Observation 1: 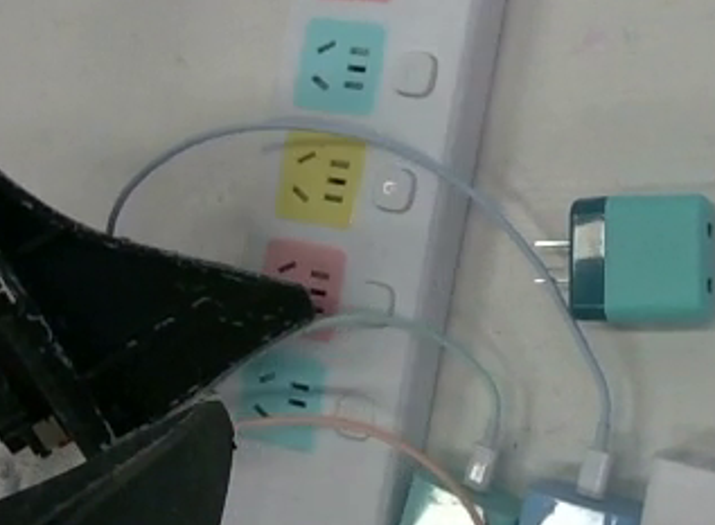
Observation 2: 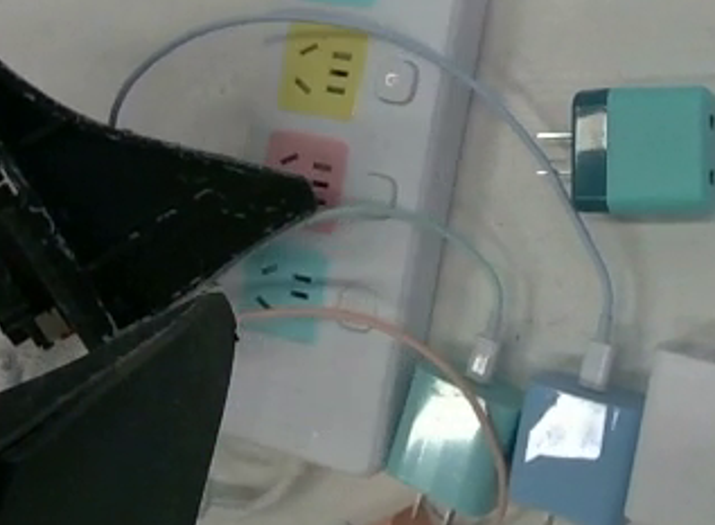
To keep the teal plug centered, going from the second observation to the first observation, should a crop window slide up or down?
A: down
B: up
A
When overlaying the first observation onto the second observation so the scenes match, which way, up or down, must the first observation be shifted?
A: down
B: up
B
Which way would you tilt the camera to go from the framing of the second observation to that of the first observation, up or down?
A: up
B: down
A
